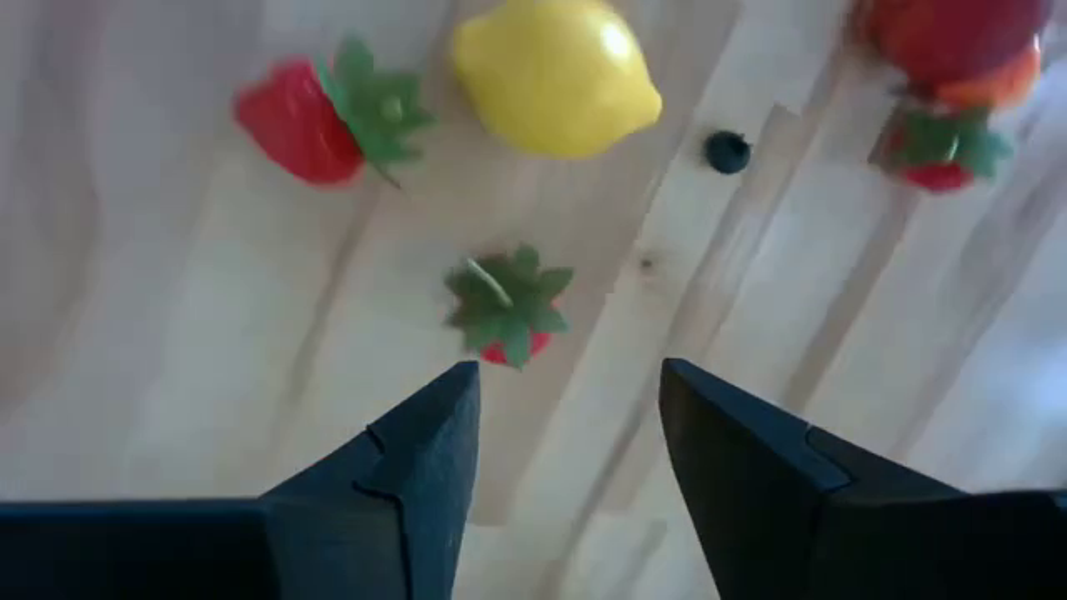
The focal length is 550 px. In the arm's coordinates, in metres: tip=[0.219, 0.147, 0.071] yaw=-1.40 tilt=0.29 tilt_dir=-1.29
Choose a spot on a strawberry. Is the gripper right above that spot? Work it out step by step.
Strawberry: at (509, 319)
Where the gripper would land: (507, 297)
Offset right in the picture ≈ 0.000 m
Offset up in the picture ≈ -0.006 m
Picture right, in the arm's axes = (cos(yaw), sin(yaw)) = (cos(-1.40), sin(-1.40)) = (0.170, -0.985)
Picture up, in the arm's axes = (-sin(yaw), cos(yaw)) = (0.985, 0.170)
Move = offset right × picture right + offset up × picture up = 0.000 × (0.170, -0.985) + (-0.006) × (0.985, 0.170) = (-0.006, -0.001) m
New position = tip + move = (0.219, 0.147) + (-0.006, -0.001) = (0.213, 0.146) m
Length of the move = √((-0.006)² + (-0.001)²) = 0.006 m
Lined up (within 0.02 m)? 0.006 < 0.02, so yes
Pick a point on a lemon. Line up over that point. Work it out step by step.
Lemon: at (546, 55)
Where the gripper would land: (507, 297)
Offset right in the picture ≈ 0.007 m
Offset up in the picture ≈ 0.066 m
Picture right, in the arm's axes = (cos(yaw), sin(yaw)) = (cos(-1.40), sin(-1.40)) = (0.170, -0.985)
Picture up, in the arm's axes = (-sin(yaw), cos(yaw)) = (0.985, 0.170)
Move = offset right × picture right + offset up × picture up = 0.007 × (0.170, -0.985) + 0.066 × (0.985, 0.170) = (0.066, 0.004) m
New position = tip + move = (0.219, 0.147) + (0.066, 0.004) = (0.285, 0.151) m
Length of the move = √(0.066² + 0.004²) = 0.066 m
Lined up before the move (within 0.02 m)? 0.066 ≥ 0.02, so no
